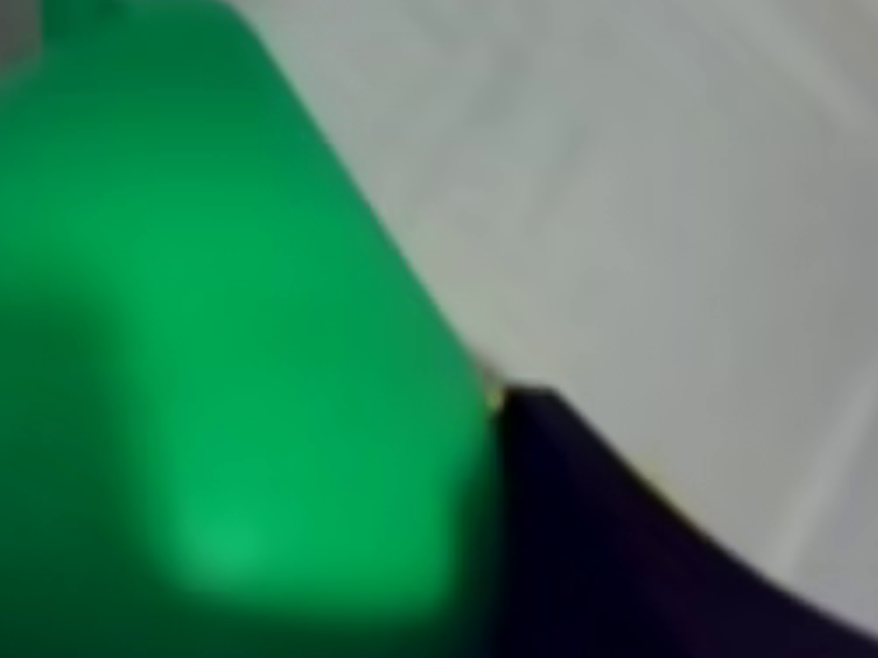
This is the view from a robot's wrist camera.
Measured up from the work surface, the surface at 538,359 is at 0.0 centimeters.
